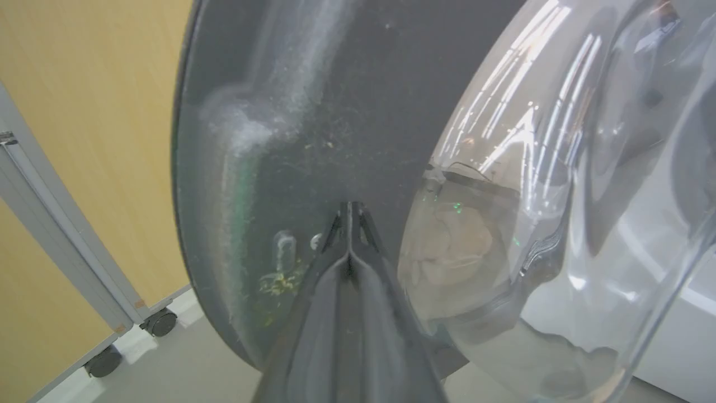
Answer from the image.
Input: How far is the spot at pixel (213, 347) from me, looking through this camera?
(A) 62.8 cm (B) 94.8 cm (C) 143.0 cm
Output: A
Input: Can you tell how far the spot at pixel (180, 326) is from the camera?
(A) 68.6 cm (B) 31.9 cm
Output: A
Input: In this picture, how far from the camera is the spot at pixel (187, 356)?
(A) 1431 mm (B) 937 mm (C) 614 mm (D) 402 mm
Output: C
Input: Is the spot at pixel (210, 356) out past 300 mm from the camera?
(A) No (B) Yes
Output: B
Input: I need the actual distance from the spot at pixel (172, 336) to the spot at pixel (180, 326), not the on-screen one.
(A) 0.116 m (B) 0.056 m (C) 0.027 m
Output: C
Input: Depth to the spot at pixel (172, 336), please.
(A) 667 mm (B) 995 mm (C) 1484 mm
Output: A
